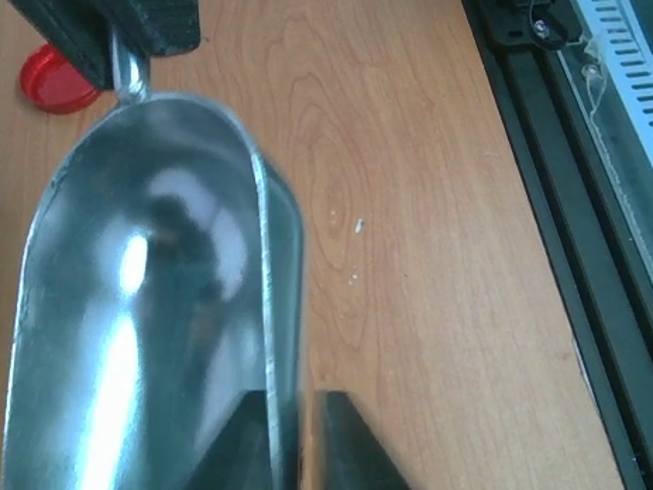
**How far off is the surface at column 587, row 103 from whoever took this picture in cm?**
40.6 cm

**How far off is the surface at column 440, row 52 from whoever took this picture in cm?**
42.7 cm

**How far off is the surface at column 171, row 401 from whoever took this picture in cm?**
12.1 cm

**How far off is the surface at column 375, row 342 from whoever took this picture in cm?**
33.6 cm

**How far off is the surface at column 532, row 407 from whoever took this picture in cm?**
32.3 cm

